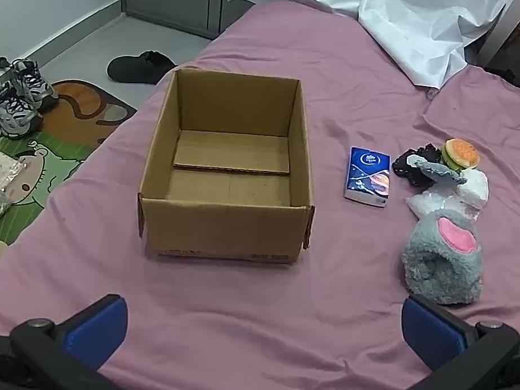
[request] Where in the image can you see the burger toy? If something is missing from the image, reply "skip".
[reply] (460,154)
